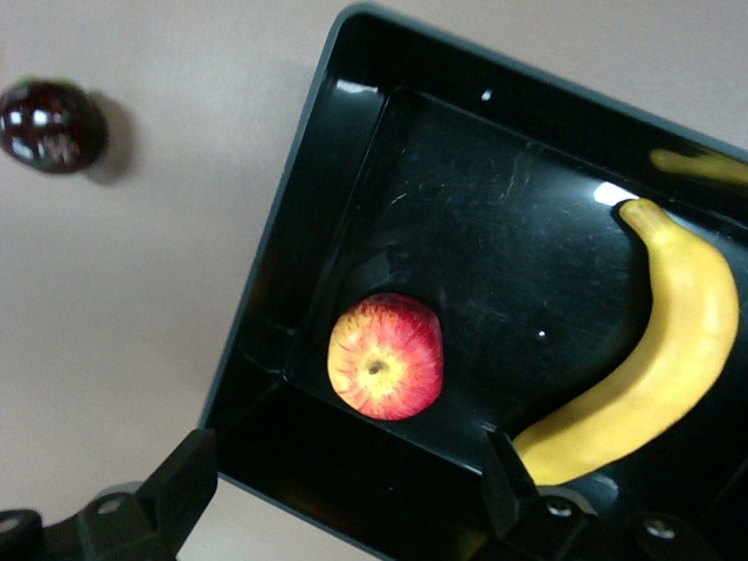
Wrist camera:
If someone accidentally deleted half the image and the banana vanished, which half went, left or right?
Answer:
Right
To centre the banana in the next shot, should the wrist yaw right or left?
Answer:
Right
